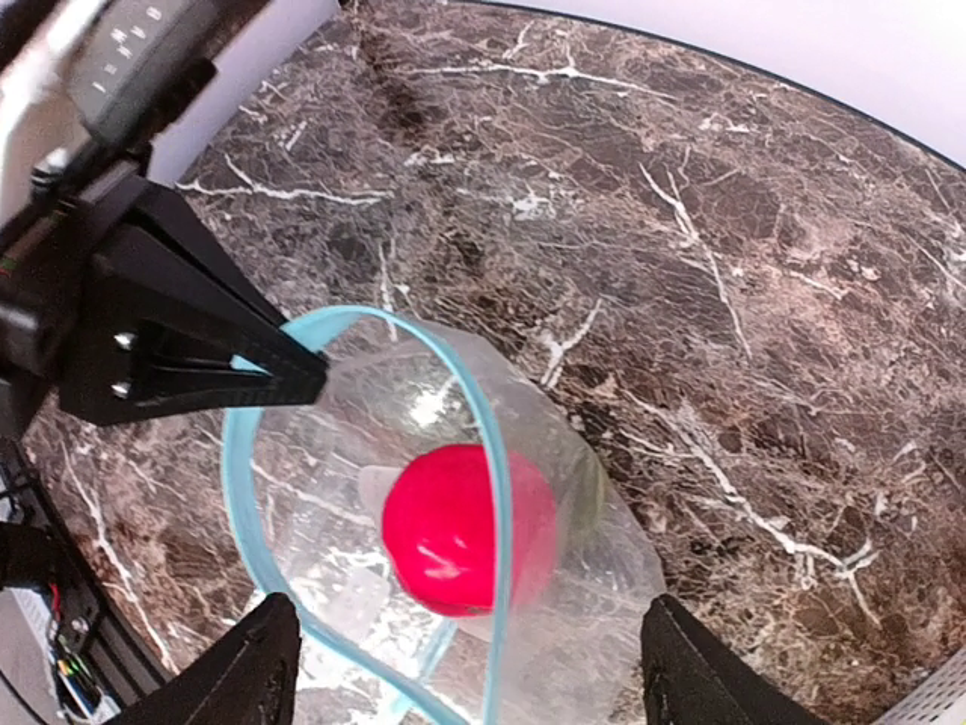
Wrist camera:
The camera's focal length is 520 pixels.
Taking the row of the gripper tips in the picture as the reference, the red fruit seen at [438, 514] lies above it.
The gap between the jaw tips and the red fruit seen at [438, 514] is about 3.8 inches.
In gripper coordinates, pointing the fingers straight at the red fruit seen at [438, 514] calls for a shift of 0.5 inches to the left and 1.8 inches down.
